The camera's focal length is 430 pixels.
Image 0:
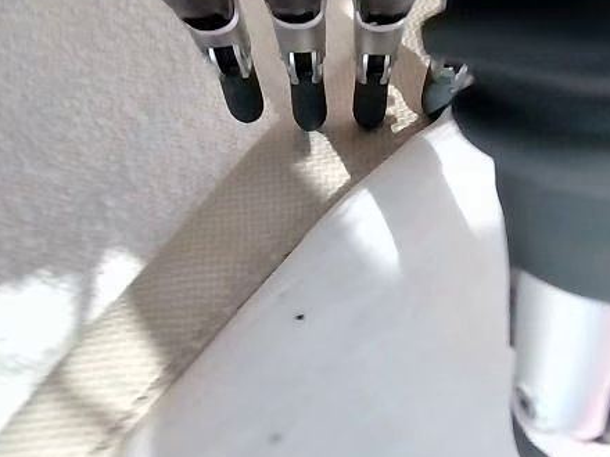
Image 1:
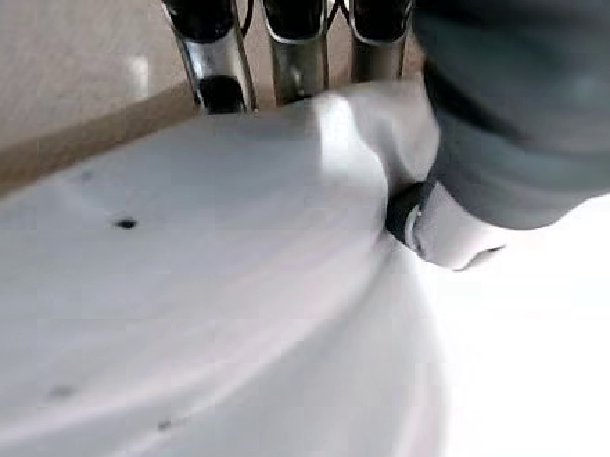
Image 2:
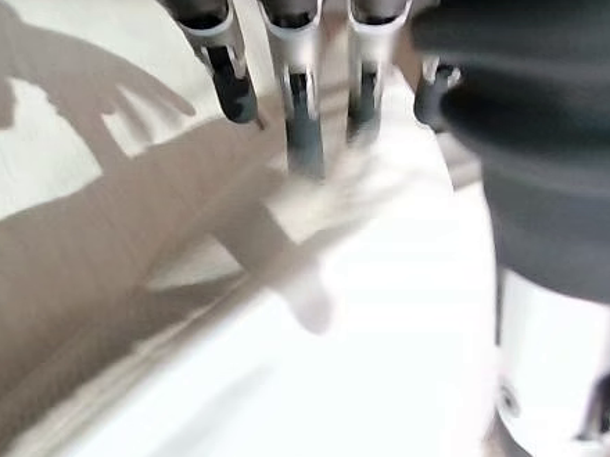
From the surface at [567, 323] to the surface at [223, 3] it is 12.6 cm.
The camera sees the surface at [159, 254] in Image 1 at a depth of 13.0 cm.
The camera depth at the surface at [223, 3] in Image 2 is 12.2 cm.
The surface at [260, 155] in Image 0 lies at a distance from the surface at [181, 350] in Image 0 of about 9.0 cm.
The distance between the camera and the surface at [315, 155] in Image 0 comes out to 18.5 cm.
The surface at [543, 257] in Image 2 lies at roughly 10.0 cm from the camera.
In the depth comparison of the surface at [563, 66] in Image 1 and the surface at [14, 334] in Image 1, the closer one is the surface at [563, 66] in Image 1.
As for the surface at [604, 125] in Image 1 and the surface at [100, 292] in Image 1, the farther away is the surface at [100, 292] in Image 1.
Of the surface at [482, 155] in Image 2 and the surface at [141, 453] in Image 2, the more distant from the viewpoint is the surface at [141, 453] in Image 2.
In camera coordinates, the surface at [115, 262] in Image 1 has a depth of 13.0 cm.
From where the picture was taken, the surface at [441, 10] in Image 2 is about 6.9 cm away.
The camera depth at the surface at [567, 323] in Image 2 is 11.2 cm.
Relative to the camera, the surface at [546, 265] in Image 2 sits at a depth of 10.1 cm.
